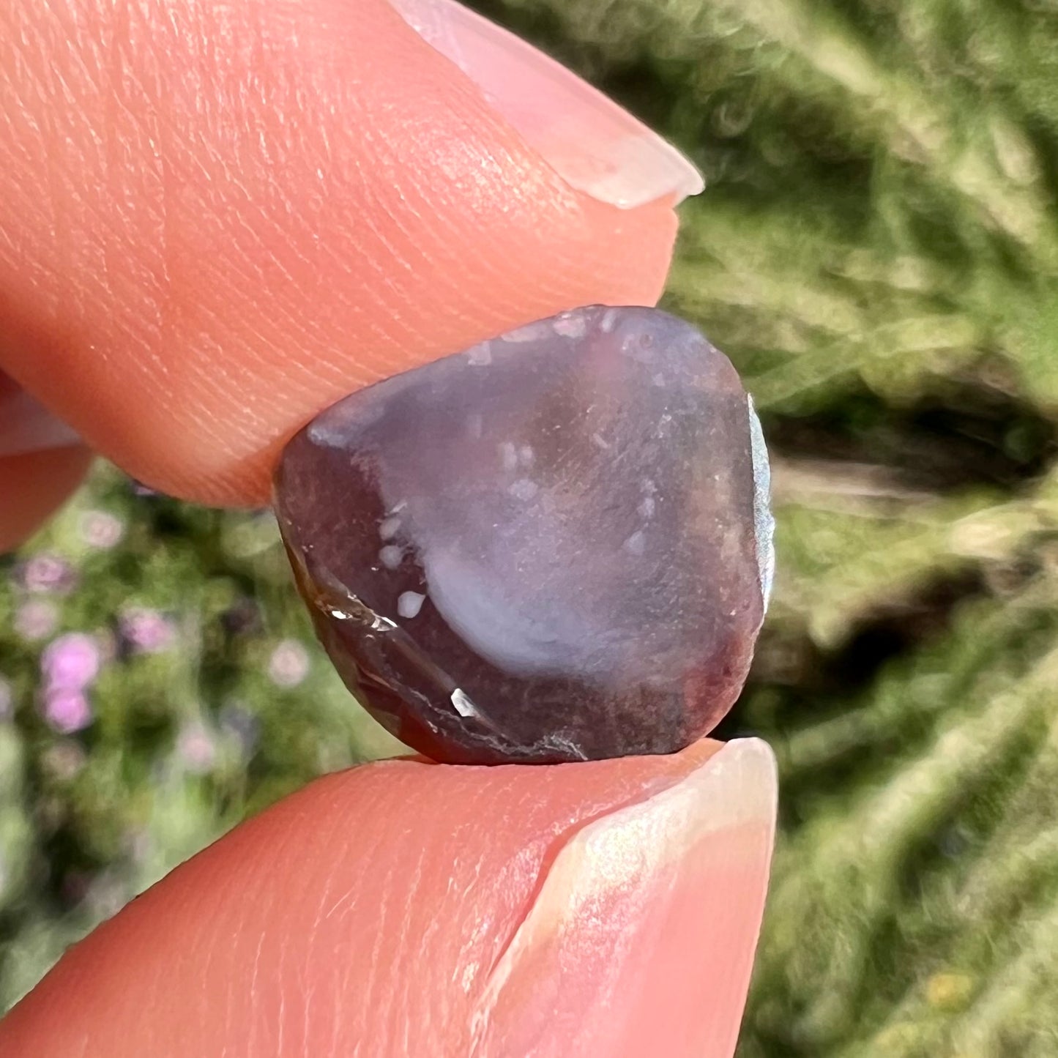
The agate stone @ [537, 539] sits 5.4 centimetres from the camera.
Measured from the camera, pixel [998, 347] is 7.3 centimetres away.
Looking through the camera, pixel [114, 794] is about 7.5 centimetres away.
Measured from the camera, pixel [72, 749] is 7.5 centimetres away.
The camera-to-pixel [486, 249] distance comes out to 5.7 centimetres.
